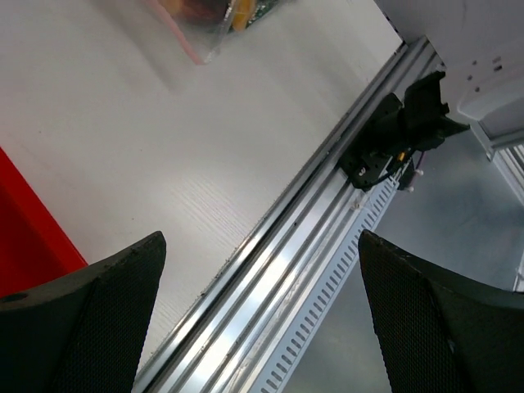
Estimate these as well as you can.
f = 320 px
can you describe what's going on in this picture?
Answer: two dark gripper fingers reach in from the bottom, over the edge of a pale work surface with silver metal rails along it. there's a red bin at the left and some clear plastic with orangey and yellow stuff in it at the top. a black device with a few wires sits by the rails on the right, with grey floor beyond.
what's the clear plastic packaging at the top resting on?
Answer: it's resting on the pale, flat work surface.
Should you shift left or right to be lined up with the bag at <204, 29>? Answer in a sentence.
Answer: From the hand's current position, the bag at <204, 29> is to the left.
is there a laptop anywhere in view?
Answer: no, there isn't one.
What is the remaining forward travel for the fingers to reach the bag at <204, 29>? A rough figure will do. Answer in a sentence.
Answer: Depth-wise, along the approach, the bag at <204, 29> lies in front of the fingers by 34cm.
